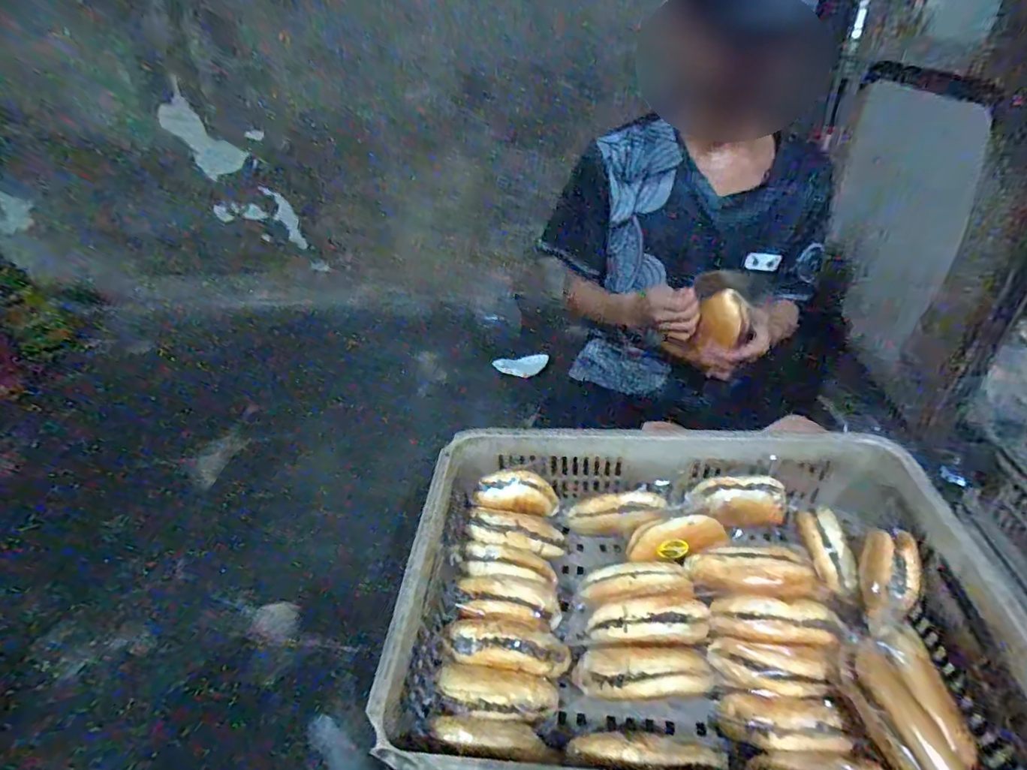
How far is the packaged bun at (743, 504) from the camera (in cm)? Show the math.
Endpoints: (687, 501), (786, 498)
Actual size ≈ 14.0 cm
Size in the image = √((786 − 687)² + (501 − 498)²) = 99 px
Focal length ≈ 510 px
Depth = focal length × actual size / size in the image = 510 × 14.0 / 99 = 72.1 cm
